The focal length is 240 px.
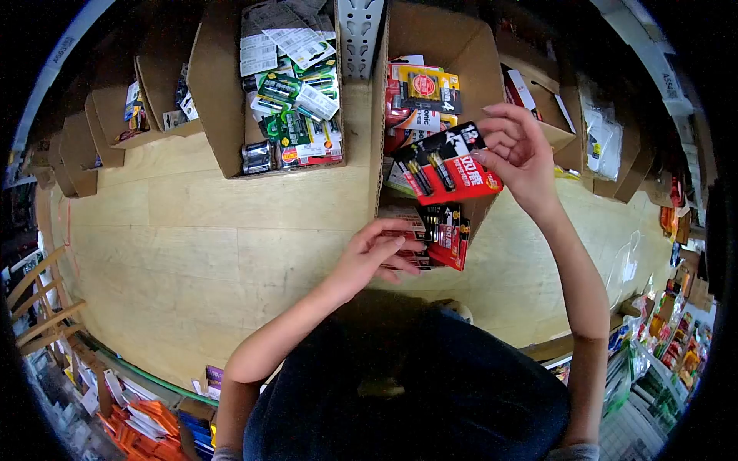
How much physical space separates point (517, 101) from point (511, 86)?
0.04 meters

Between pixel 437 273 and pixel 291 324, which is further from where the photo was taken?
pixel 437 273

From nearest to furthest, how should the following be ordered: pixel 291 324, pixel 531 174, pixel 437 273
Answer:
pixel 531 174, pixel 291 324, pixel 437 273

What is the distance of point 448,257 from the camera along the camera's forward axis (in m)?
0.39

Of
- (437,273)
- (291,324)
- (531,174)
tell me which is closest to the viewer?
(531,174)

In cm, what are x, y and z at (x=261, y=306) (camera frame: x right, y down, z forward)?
(-22.7, 14.9, 47.6)

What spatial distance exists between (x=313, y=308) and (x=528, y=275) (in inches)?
23.03

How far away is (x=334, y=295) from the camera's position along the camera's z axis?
24.9 centimetres

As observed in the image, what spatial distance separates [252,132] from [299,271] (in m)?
0.30

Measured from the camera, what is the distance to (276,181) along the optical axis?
1.419ft

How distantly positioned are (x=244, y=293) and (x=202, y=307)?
146 millimetres

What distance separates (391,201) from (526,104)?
325 millimetres

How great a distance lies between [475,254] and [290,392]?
0.55 m

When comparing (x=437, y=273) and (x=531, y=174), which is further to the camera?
(x=437, y=273)

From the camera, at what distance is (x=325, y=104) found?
0.36 metres

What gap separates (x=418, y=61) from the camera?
0.34 m

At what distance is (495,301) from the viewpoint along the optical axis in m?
0.54

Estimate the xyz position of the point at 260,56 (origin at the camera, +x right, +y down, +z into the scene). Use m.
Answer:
(-0.193, -0.346, 0.314)

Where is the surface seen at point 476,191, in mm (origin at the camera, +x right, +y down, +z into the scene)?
(126, -54, 240)

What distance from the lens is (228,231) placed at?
447 millimetres

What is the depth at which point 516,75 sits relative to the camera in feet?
0.96

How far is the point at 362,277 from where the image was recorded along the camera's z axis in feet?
0.83
